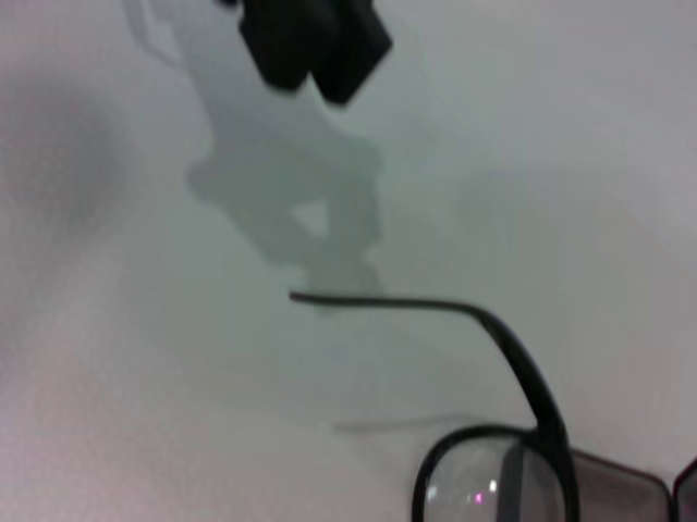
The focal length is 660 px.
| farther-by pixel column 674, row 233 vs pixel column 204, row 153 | 7.8cm |
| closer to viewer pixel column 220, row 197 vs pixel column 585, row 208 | Pixel column 220, row 197 |
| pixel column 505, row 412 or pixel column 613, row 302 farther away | Pixel column 613, row 302 |
